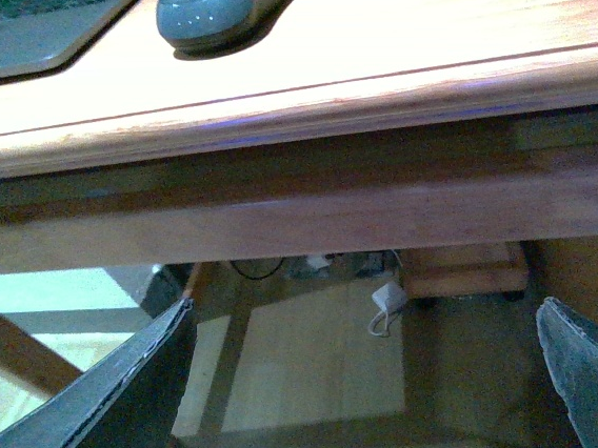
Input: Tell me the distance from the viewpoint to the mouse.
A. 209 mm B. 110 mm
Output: A
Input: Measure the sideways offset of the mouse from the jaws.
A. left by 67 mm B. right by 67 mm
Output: A
